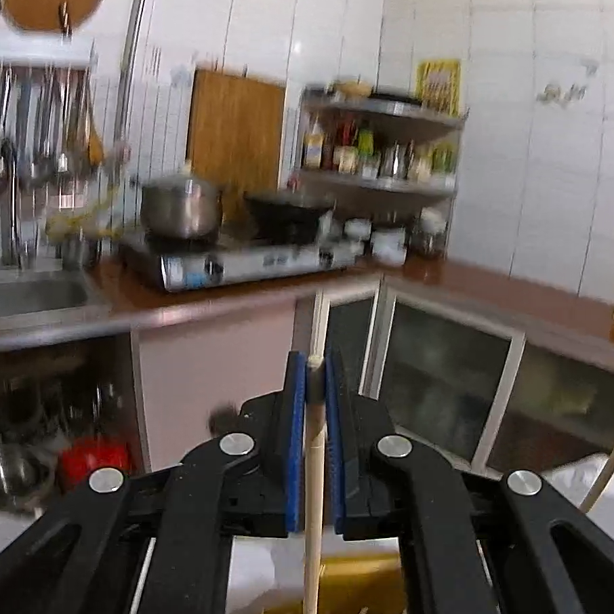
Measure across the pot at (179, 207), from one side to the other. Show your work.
Physical span ≈ 17.8 cm
Opposite edges: (176, 173), (176, 238)
Apparent span = 238 - 173 = 65 px
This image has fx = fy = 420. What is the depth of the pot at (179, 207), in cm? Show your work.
Distance = focal length × physical span / apparent span = 420 × 17.8 / 65 = 115.0 cm
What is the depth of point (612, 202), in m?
1.336
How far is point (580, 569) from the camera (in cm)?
4.6
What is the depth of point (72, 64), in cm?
102.0
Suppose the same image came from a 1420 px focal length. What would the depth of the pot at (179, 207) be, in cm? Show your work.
Distance = focal length × physical span / apparent span = 1420 × 17.8 / 65 = 388.9 cm
